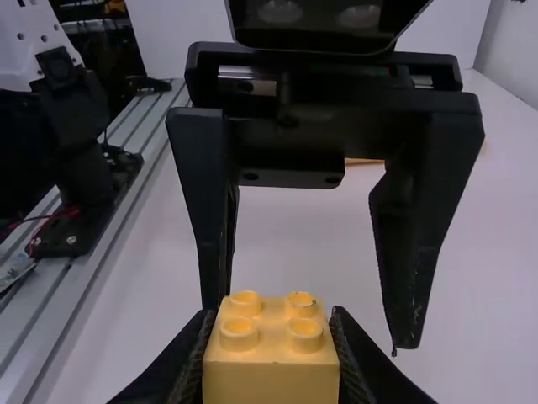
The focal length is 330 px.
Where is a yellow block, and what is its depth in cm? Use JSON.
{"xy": [271, 353], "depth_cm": 7.6}
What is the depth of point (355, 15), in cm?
8.2
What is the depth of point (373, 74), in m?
0.115
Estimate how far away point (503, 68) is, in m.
0.689
